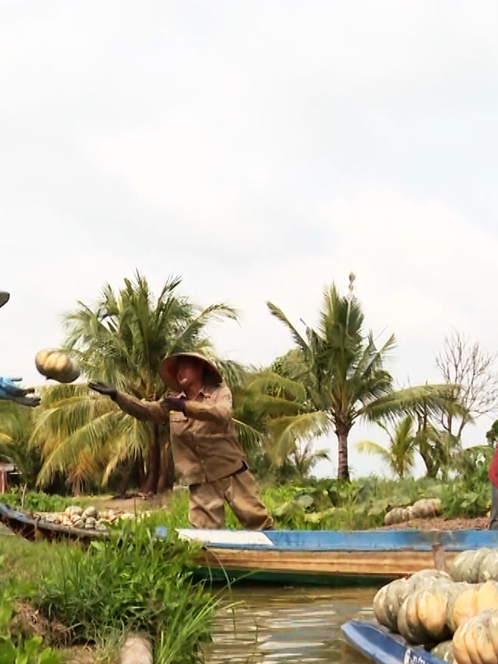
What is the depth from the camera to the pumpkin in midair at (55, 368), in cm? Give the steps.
Opposite edges: (35, 358), (80, 372)
Real span across the view ≈ 37.5 cm
Span in the image = sqrt((80 - 35)^2 + (372 - 358)^2) = 47 px
Focal length ≈ 1120 px
Distance from the camera = focal length * real span / span in the image = 1120 * 37.5 / 47 = 893.6 cm
